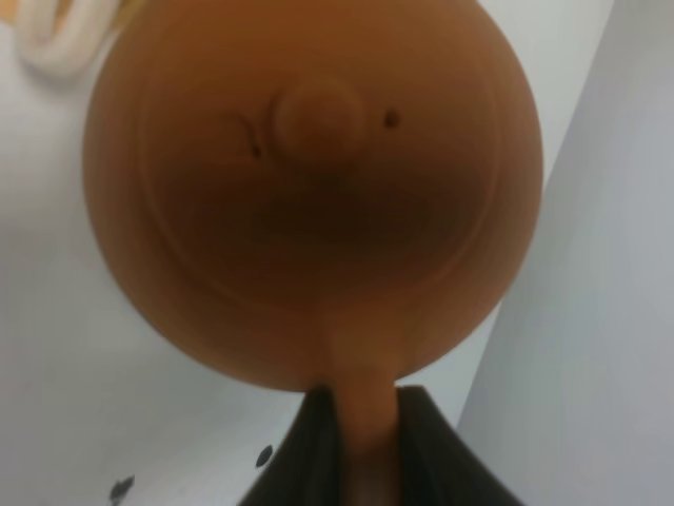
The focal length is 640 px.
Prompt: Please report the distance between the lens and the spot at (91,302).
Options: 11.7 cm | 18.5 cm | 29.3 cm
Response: 18.5 cm

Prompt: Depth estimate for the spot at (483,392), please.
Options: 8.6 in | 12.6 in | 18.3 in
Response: 18.3 in

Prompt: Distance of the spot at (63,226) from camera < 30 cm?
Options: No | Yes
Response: Yes

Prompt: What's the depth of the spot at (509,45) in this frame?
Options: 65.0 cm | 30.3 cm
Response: 30.3 cm

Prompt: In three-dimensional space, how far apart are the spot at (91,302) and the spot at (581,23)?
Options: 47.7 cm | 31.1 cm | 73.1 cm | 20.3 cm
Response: 31.1 cm

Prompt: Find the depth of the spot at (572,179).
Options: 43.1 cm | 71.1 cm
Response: 43.1 cm

